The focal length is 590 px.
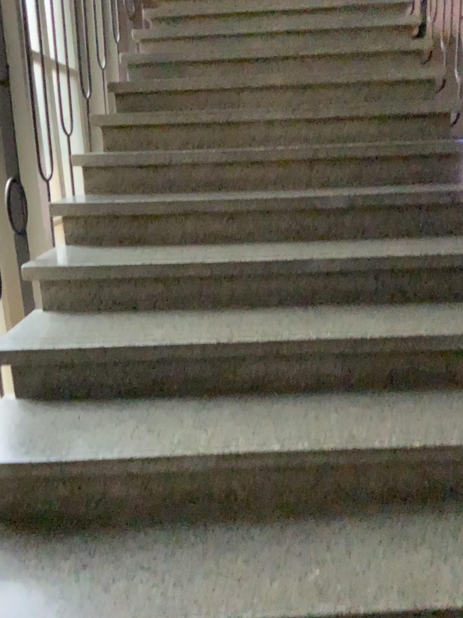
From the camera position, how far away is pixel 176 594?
111 centimetres

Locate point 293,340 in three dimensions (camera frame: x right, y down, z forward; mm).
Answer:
(171, 86, 1602)

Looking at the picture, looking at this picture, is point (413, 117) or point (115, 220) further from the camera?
point (413, 117)

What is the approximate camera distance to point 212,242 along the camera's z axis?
81.8 inches

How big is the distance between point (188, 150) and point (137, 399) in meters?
1.22

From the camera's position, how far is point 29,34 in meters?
2.43

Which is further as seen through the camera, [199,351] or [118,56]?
[118,56]

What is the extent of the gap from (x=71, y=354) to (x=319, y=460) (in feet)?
2.31

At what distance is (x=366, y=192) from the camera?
2.11m

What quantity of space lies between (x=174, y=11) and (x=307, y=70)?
1.19m

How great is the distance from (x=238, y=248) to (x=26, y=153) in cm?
84

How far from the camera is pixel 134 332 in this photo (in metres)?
1.68

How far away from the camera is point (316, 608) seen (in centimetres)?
108

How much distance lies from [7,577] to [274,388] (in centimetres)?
78

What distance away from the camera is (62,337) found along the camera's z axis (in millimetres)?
1662

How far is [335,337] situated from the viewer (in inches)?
63.3

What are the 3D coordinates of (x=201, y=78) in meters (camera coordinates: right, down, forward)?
(-0.15, -1.20, 3.03)

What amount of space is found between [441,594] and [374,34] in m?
3.01

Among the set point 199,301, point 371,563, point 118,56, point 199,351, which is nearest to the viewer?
point 371,563

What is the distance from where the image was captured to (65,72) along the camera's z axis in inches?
94.9

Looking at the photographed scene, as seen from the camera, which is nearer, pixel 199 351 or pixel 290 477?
pixel 290 477

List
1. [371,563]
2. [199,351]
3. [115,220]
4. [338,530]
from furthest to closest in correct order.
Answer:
[115,220]
[199,351]
[338,530]
[371,563]

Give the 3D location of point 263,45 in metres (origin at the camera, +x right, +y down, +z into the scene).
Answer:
(0.18, -1.48, 3.27)
